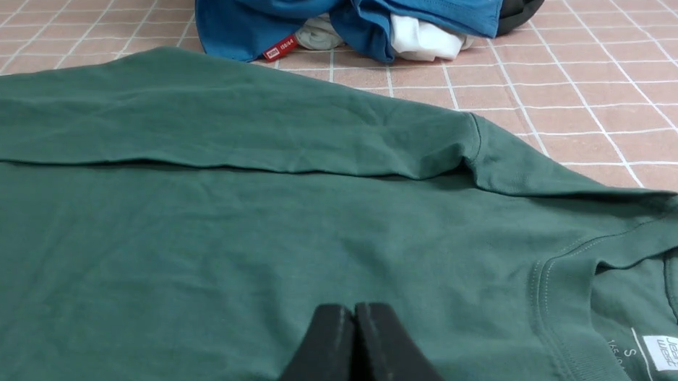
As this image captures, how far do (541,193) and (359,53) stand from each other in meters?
0.255

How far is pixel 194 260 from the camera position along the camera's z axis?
1.186 feet

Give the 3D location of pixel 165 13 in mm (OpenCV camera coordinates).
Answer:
(-187, -191, 704)

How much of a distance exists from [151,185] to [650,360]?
0.983 feet

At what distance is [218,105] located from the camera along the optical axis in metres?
0.491

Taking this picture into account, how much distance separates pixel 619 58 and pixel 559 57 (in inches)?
2.00

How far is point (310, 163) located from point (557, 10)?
0.381m

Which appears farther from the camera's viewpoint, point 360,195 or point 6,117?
point 6,117

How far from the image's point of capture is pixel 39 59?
1.995ft

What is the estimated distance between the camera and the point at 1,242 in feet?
1.238

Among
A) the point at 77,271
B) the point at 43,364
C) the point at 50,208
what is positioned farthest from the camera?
the point at 50,208

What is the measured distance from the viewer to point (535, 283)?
0.338 meters

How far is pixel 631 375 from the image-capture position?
0.289m

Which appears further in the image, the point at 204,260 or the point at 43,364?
the point at 204,260

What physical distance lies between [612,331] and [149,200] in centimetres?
27.2

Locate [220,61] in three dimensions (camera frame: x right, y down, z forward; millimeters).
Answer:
(-98, -107, 539)

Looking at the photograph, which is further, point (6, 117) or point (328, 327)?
point (6, 117)

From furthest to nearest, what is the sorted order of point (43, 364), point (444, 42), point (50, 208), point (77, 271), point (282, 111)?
point (444, 42) → point (282, 111) → point (50, 208) → point (77, 271) → point (43, 364)

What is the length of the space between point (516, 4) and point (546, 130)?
0.185 m

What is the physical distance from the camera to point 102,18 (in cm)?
69.7

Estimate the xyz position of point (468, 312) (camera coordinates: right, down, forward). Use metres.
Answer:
(0.064, 0.060, 0.324)

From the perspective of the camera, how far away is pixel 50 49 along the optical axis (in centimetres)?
62.9

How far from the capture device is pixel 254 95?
494 mm
